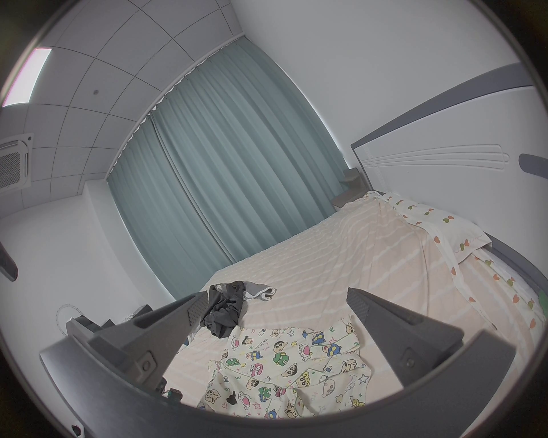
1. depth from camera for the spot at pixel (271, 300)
The distance from the camera to the spot at pixel (271, 300) is 0.70 m.
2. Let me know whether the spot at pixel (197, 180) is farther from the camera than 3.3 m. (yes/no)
No.
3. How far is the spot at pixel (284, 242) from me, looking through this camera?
The distance from the camera to the spot at pixel (284, 242) is 1.39 m.
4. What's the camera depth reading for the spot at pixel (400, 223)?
The camera is separated from the spot at pixel (400, 223) by 0.46 m.
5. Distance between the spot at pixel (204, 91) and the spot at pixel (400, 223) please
The straight-line distance between the spot at pixel (204, 91) and the spot at pixel (400, 223) is 2.27 m.
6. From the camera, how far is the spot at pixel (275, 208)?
The z-distance from the camera to the spot at pixel (275, 208) is 1.62 m.
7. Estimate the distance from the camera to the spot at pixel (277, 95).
Along the camera's viewing axis, the spot at pixel (277, 95) is 1.32 m out.
